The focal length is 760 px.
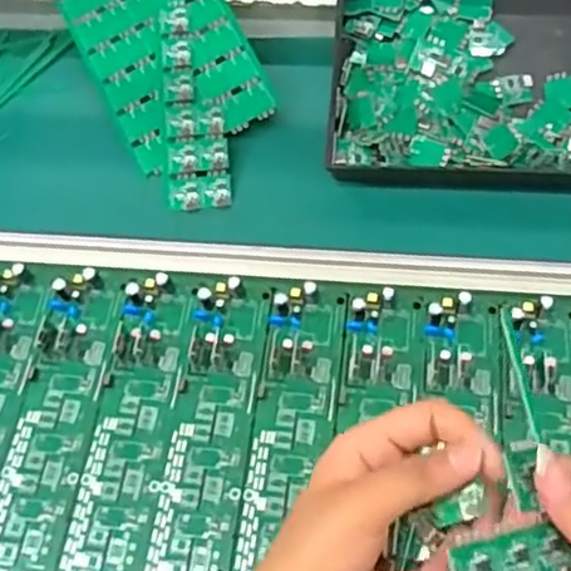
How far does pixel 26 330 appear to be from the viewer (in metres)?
0.53

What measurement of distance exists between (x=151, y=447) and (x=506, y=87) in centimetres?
33.7

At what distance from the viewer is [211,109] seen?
21.85 inches

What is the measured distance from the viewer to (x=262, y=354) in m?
0.49

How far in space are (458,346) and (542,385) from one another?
5.5 cm

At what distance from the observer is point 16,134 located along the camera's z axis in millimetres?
597

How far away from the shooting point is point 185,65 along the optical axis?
1.854 feet

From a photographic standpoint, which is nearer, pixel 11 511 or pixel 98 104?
pixel 11 511

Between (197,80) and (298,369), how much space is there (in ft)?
0.76

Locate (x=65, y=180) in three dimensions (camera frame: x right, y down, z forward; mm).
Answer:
(-164, -80, 575)

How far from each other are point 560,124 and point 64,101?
374mm

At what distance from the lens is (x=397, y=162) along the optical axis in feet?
1.67

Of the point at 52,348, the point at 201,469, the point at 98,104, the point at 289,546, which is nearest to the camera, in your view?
the point at 289,546

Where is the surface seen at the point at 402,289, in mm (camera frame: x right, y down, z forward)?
(77, 2, 502)

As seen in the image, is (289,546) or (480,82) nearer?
(289,546)

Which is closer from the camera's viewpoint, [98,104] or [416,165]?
[416,165]

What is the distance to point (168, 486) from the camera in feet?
1.52

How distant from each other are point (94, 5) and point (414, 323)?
13.84 inches

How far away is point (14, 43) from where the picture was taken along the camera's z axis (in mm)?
650

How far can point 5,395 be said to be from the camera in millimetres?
507

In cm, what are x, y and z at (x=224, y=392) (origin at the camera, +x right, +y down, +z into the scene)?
(-3.8, 6.6, 48.8)

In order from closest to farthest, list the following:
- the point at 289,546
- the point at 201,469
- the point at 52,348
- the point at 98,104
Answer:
the point at 289,546, the point at 201,469, the point at 52,348, the point at 98,104

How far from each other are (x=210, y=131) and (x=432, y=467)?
32.1 centimetres
